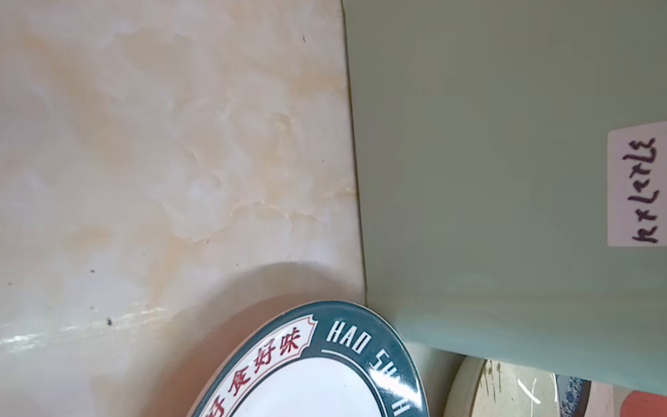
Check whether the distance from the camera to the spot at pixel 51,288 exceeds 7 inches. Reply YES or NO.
NO

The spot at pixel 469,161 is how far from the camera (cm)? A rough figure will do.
roughly 21 centimeters

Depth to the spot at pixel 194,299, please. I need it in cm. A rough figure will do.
roughly 17 centimeters

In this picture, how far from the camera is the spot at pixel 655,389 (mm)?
roughly 169 millimeters

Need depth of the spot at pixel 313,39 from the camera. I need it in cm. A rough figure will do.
roughly 24 centimeters

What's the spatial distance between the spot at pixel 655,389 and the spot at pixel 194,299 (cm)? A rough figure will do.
roughly 18 centimeters

